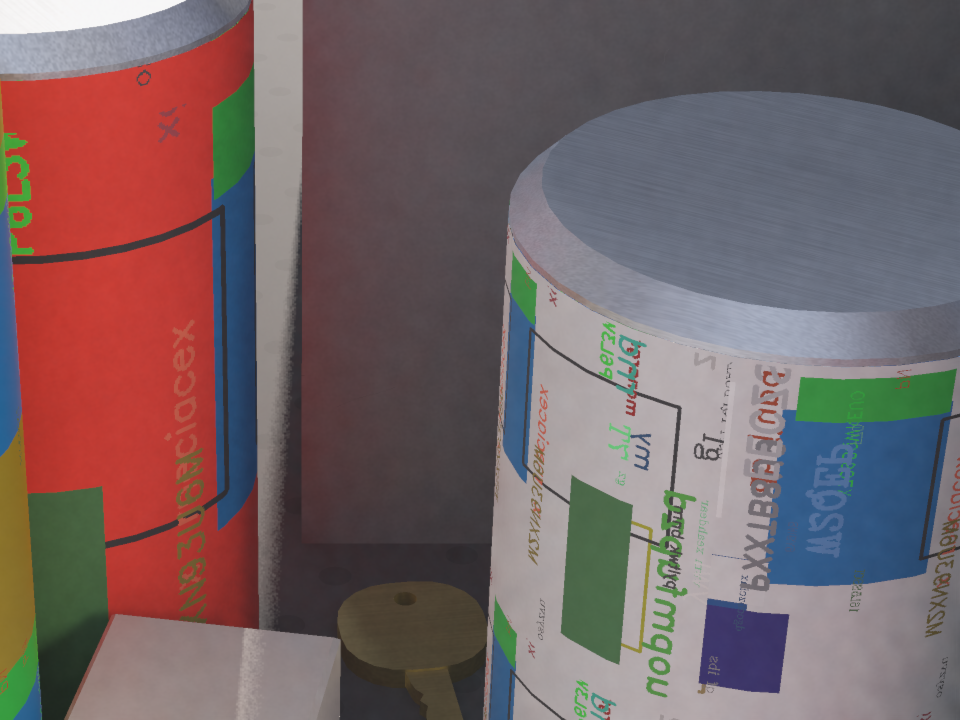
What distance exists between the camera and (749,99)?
32.9 centimetres

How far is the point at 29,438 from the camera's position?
13.11 inches

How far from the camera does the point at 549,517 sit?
0.302 meters

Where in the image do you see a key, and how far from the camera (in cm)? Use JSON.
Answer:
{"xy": [414, 641], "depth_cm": 39.3}

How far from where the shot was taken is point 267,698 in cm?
32.9

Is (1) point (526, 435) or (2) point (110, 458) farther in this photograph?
(2) point (110, 458)

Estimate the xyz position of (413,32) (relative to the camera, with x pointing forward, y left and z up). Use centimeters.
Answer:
(37.7, 1.1, 5.3)

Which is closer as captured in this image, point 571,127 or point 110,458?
point 110,458

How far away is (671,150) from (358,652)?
0.387 ft

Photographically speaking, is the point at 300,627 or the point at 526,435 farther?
the point at 300,627

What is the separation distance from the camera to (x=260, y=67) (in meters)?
0.618

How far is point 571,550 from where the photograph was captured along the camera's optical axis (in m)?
0.300

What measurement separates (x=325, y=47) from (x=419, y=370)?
62mm

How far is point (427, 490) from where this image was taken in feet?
1.378

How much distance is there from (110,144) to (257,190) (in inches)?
9.35

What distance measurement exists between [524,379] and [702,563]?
0.033 metres

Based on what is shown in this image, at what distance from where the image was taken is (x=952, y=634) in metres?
0.300

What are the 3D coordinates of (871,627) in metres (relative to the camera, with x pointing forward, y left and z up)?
(0.293, -0.049, -0.033)
